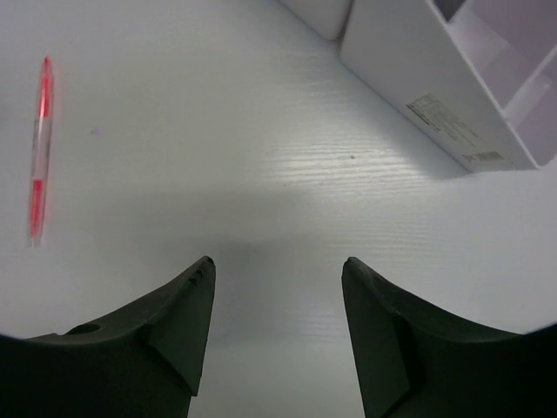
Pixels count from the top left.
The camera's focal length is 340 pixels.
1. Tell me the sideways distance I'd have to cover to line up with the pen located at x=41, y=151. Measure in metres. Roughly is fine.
left 0.19 m
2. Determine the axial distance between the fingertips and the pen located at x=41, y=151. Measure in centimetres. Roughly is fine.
approximately 13 cm
